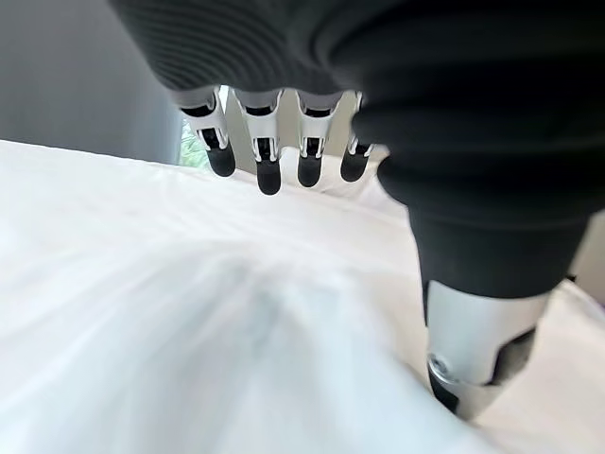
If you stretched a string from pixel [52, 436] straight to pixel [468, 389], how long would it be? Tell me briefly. Around 12.9 centimetres, point to point.
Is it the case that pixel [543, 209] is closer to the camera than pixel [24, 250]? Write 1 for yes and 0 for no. 1
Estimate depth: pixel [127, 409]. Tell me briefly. About 10.5 centimetres from the camera.
